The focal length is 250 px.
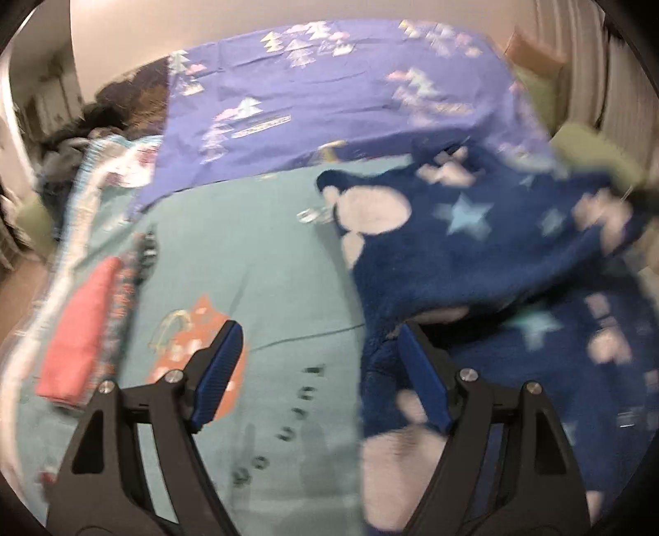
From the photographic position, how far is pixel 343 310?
0.631 ft

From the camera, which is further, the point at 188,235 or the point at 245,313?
the point at 188,235

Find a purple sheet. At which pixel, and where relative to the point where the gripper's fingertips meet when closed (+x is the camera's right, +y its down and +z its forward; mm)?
[330, 103], offset (30, -485, 500)

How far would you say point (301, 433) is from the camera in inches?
5.16

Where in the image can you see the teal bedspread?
(268,264)

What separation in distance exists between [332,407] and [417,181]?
0.754 feet

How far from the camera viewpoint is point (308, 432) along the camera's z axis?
5.16 inches

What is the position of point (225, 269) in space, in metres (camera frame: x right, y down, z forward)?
(-0.104, 0.009, 0.267)

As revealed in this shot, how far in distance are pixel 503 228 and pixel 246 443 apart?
0.252m

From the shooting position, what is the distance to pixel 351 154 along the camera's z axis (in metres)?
0.526

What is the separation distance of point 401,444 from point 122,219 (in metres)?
0.731

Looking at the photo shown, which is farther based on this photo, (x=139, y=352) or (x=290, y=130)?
(x=290, y=130)

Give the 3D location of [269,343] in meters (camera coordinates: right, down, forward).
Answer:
(-0.039, 0.063, 0.184)

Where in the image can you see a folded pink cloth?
(78, 342)

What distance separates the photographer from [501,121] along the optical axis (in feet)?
2.042

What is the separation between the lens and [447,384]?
0.068 m

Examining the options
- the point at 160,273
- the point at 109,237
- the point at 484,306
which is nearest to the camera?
the point at 484,306

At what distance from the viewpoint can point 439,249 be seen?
16.4cm

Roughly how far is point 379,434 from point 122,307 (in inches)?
14.45

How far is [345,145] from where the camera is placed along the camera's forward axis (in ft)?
1.735
